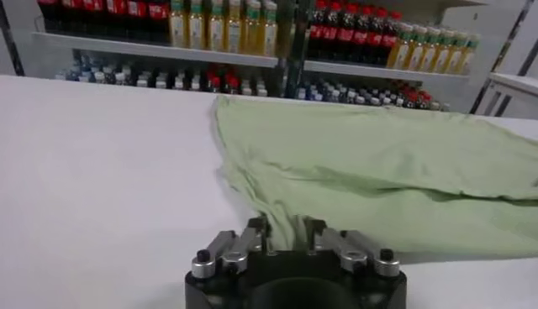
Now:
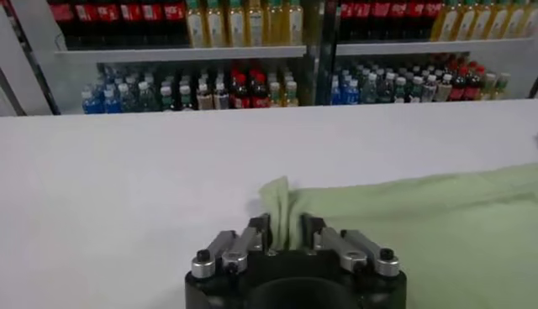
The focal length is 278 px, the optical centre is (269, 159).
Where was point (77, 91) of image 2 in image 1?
[51, 74]
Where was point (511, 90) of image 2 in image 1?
hidden
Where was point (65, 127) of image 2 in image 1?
[51, 86]
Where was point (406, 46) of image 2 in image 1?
[365, 69]
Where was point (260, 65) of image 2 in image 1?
[234, 72]
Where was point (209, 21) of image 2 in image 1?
[191, 24]
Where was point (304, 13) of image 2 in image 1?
[278, 29]
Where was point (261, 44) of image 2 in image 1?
[237, 51]
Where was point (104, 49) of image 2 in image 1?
[85, 36]
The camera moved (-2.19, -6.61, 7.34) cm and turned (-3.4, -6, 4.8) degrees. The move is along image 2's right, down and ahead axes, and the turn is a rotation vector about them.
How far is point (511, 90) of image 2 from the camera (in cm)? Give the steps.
In image 1: hidden, so can't triangulate
Estimated depth ≈ 133.0 cm
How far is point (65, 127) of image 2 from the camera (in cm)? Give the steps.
In image 1: (51, 86)
Lens distortion: small
With the camera's turn undone = (51, 86) rotated by (3.4, 6, -4.8) degrees = (86, 91)
Parallax in y = 91 - 127 = -36 px
Pixels from centre = 91 - 159 = -68 px
Depth = (focal length · move down - pixels from centre · move ahead) / parallax = (278 · (-6.61) - (-68) · 7.34) / (-36) = (-1837.58 - (-499.12)) / (-36) = -1338.46 / (-36) = 37.2 cm
